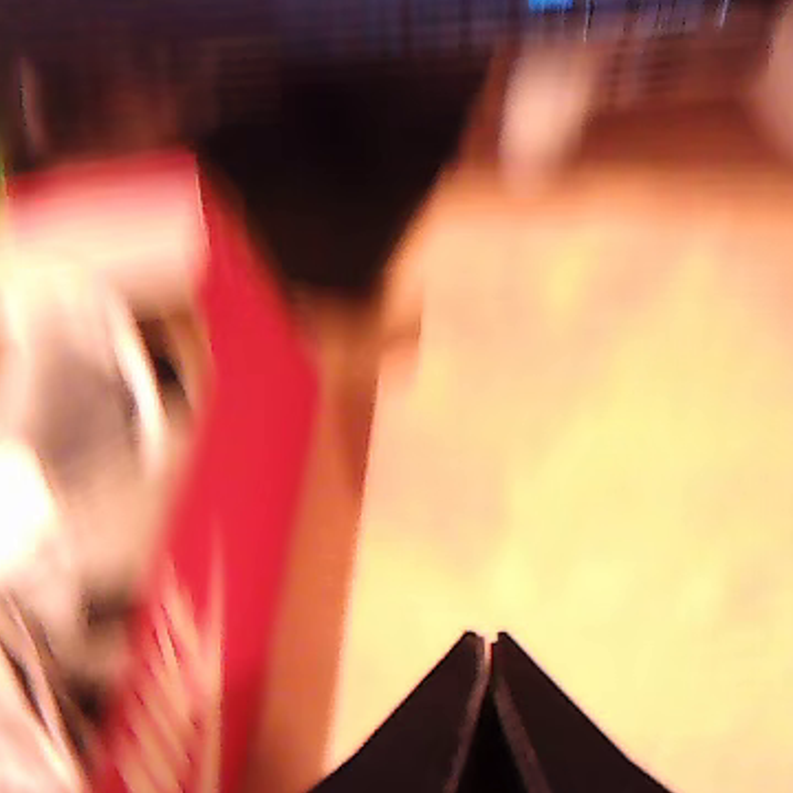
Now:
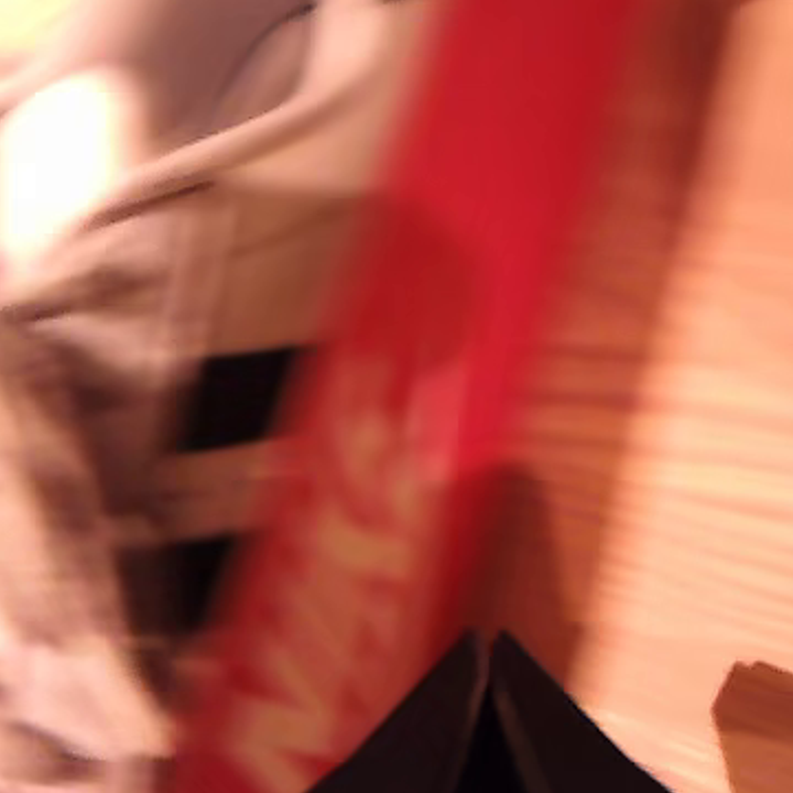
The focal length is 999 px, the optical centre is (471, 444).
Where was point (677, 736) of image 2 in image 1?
hidden
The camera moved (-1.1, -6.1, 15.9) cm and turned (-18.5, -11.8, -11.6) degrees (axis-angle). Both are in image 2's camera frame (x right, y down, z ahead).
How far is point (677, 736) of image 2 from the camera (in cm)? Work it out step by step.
Match in image 1: hidden, so can't triangulate
Depth by eye ≈ 18.7 cm
